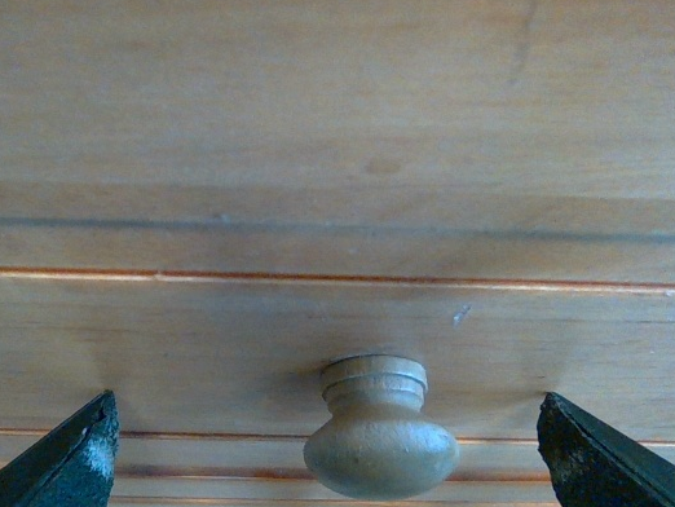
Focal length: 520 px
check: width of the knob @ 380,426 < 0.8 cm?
No
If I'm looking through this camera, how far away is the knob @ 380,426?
0.077 m
